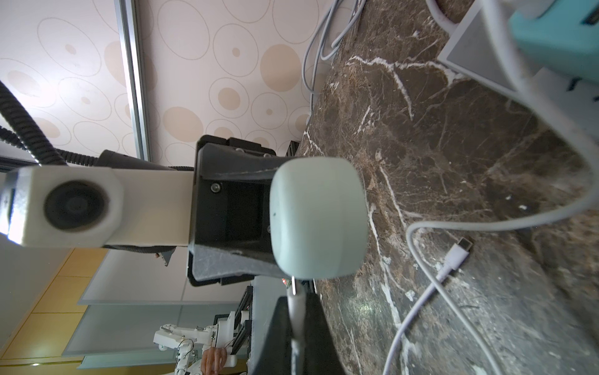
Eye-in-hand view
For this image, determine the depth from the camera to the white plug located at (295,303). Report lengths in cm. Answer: ~7.8 cm.
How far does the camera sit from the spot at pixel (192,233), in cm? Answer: ~14.1 cm.
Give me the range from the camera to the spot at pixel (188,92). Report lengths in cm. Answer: ~54.9 cm.
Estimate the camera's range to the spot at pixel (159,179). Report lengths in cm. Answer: ~13.7 cm.
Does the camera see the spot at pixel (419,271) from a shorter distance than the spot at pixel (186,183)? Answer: No.
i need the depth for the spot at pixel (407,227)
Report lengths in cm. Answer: ~21.1 cm.
